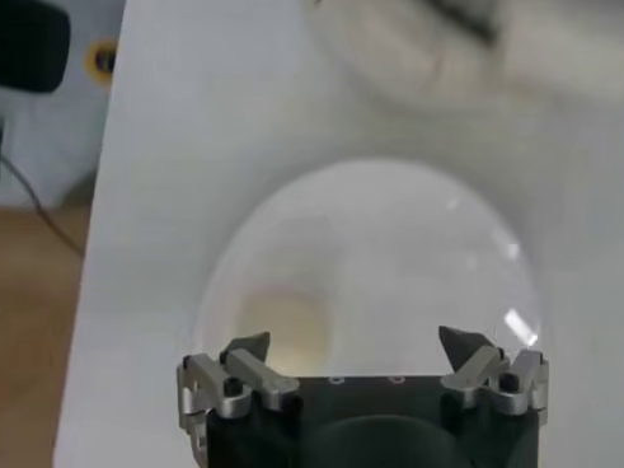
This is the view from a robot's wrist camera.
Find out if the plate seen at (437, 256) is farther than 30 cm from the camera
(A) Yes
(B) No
(A)
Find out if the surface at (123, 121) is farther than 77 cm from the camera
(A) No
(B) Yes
(A)
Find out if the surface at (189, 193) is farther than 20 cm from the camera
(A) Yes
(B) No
(A)
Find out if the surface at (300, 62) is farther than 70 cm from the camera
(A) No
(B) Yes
(A)
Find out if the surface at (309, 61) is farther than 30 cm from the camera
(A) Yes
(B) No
(A)
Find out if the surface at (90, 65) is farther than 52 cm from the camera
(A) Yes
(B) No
(A)
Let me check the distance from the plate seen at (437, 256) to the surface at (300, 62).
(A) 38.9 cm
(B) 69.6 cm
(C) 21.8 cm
(C)
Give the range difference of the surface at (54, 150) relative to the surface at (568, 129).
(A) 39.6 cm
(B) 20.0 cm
(A)
